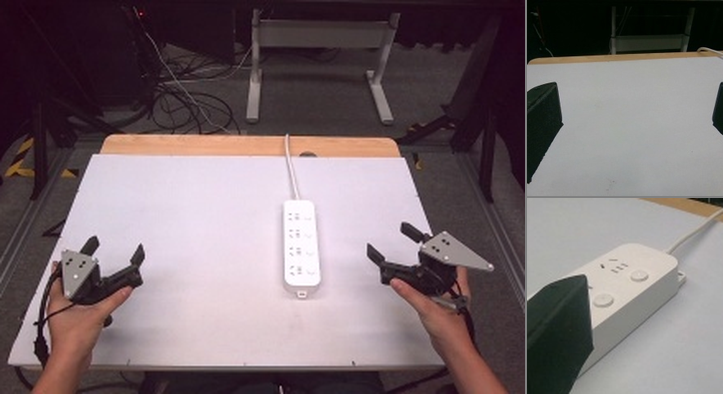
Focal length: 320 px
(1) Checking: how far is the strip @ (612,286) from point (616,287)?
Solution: 0.5 cm.
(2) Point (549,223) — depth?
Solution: 43.5 cm.
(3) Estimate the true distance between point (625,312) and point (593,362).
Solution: 4.2 cm.
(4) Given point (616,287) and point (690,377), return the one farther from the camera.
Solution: Point (616,287).
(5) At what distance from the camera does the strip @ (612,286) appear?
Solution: 26.2 cm.
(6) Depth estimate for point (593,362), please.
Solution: 23.6 cm.
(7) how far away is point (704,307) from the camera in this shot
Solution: 28.2 cm.
